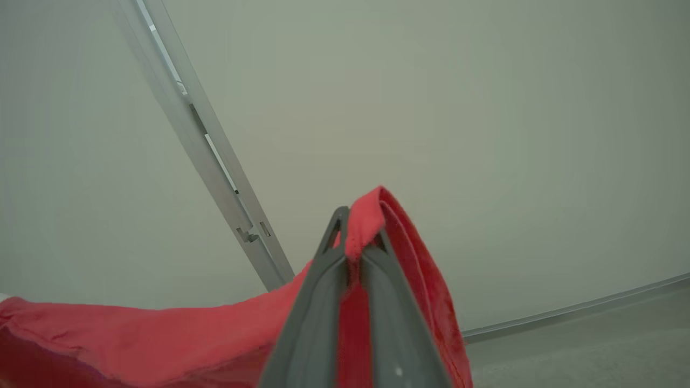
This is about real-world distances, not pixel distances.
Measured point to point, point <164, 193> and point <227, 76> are 25.3 cm apart.
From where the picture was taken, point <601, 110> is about 44.3 cm away.
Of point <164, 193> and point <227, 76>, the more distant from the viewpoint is point <164, 193>.
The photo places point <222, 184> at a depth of 49.3 cm.
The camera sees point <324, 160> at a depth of 47.3 cm.
